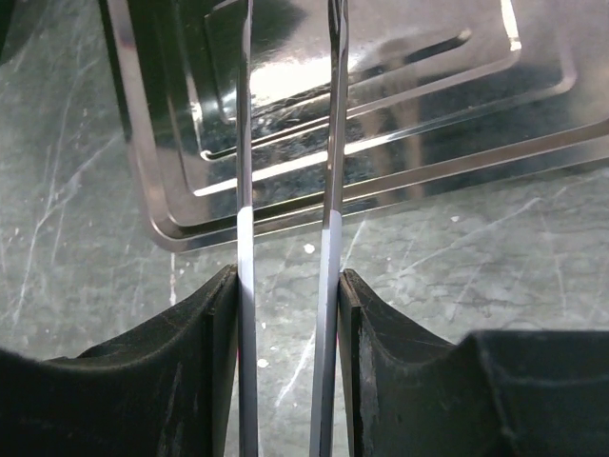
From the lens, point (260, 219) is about 299 millimeters away.
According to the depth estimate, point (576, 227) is 226 millimeters from the camera.
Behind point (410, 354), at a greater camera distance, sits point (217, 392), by 33 millimeters.
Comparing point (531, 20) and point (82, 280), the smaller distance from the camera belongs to point (531, 20).
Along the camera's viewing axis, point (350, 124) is 270 millimeters out.
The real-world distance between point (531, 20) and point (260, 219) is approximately 206 millimeters.
